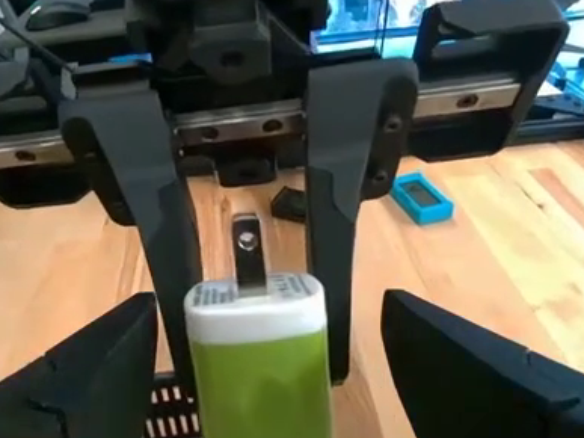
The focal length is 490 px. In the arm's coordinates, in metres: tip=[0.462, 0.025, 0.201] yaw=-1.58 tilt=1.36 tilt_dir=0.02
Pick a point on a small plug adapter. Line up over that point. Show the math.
Small plug adapter: at (255, 369)
Where the gripper would land: (280, 308)
Error right in the image ≈ -0.006 m
Error up in the image ≈ -0.020 m
Image right, in the arm's axes = (cos(yaw), sin(yaw)) = (cos(-1.58), sin(-1.58)) = (-0.009, -1.000)
Image up, in the arm's axes = (-sin(yaw), cos(yaw)) = (1.000, -0.009)
Move = error right * image right + error up * image up = -0.006 * (-0.009, -1.000) + (-0.020) * (1.000, -0.009) = (-0.020, 0.006) m
New position = tip + move = (0.462, 0.025) + (-0.020, 0.006) = (0.442, 0.031) m
Distance to move = sqrt((-0.020)^2 + 0.006^2) = 0.021 m
Lined up to begin with (within 0.02 m)? 0.021 >= 0.02, so no
